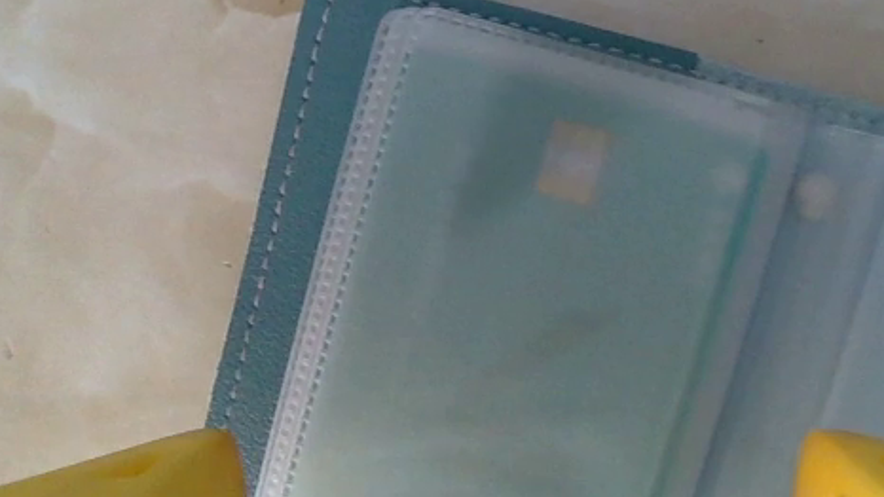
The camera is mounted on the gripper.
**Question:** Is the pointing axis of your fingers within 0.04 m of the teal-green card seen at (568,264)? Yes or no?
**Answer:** yes

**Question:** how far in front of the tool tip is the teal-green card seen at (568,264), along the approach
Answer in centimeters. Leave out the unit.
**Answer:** 2.3

